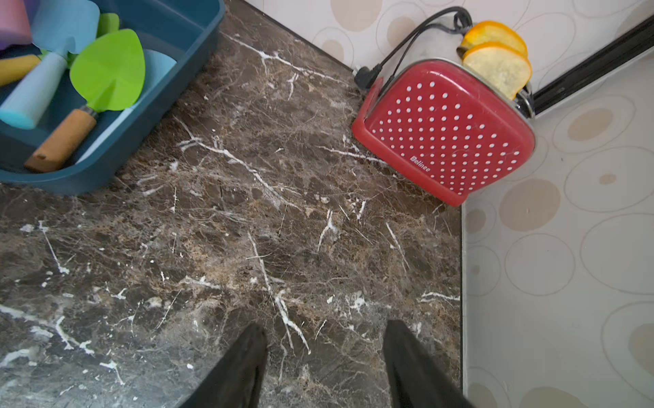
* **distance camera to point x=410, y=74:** 330 millimetres.
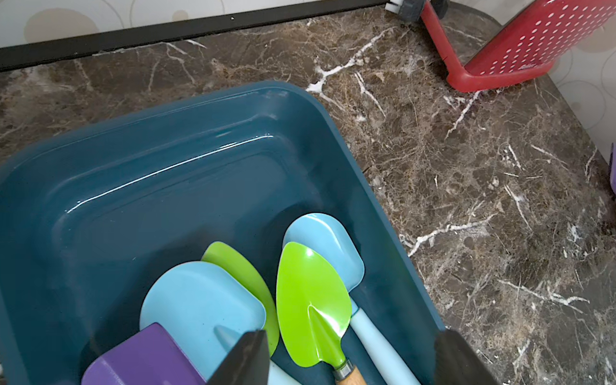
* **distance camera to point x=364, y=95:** 417 millimetres.
